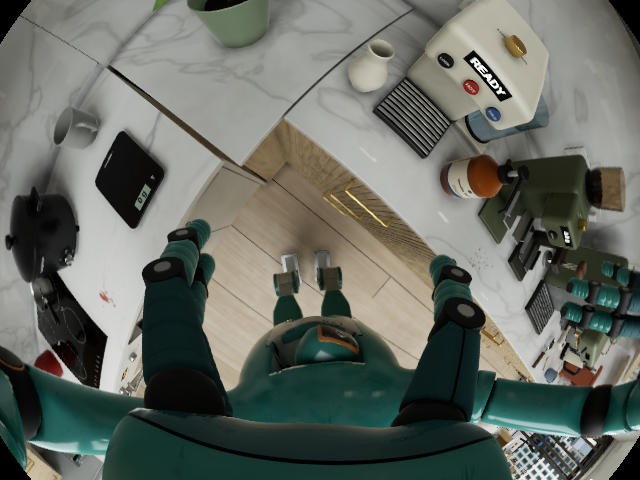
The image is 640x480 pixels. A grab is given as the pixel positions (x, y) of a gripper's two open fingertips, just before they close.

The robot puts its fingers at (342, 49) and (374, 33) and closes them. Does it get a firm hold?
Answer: No

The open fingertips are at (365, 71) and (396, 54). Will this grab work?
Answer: Yes

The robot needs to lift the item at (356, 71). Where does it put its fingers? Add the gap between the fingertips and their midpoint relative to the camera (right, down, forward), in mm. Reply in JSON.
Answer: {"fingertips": [[358, 52], [391, 69]], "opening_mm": 70, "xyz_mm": [101, -329, 315]}

